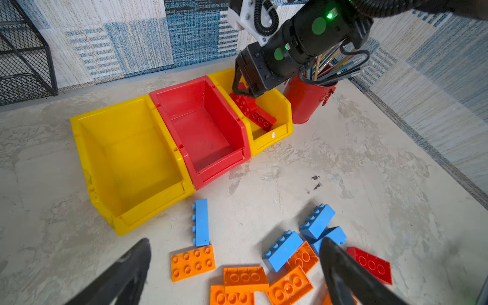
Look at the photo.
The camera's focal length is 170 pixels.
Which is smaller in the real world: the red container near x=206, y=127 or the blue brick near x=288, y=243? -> The blue brick
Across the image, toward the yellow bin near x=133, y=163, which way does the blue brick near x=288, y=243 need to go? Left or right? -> Left
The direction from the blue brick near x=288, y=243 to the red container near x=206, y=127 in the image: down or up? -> Up
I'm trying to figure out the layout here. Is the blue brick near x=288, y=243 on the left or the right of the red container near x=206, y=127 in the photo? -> Right
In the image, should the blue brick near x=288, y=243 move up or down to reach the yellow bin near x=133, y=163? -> Up
